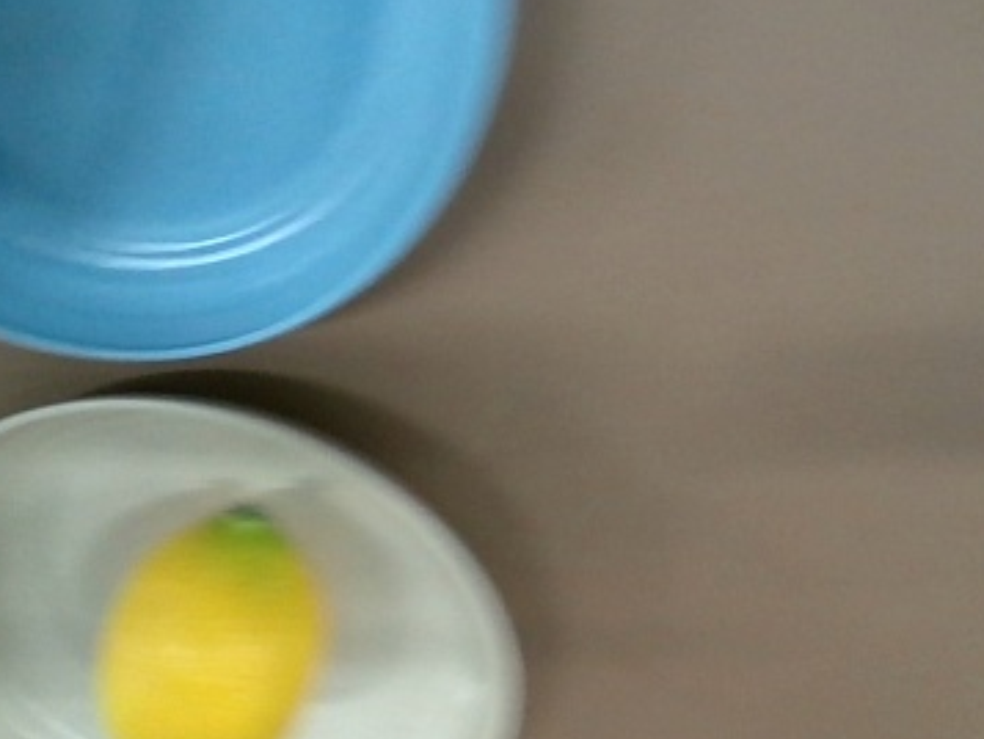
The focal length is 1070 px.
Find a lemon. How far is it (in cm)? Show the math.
Pixel: (213, 652)
Edge pixels: (119, 594), (304, 703)
Span in pixels = √((304 - 119)² + (703 - 594)²) = 215 px
Physical span ≈ 6.5 cm
Depth = focal length · physical span / span in pixels = 1070 · 6.5 / 215 = 32.3 cm
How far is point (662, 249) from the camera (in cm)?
27.9
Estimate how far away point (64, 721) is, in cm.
37.4
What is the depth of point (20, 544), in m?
0.34
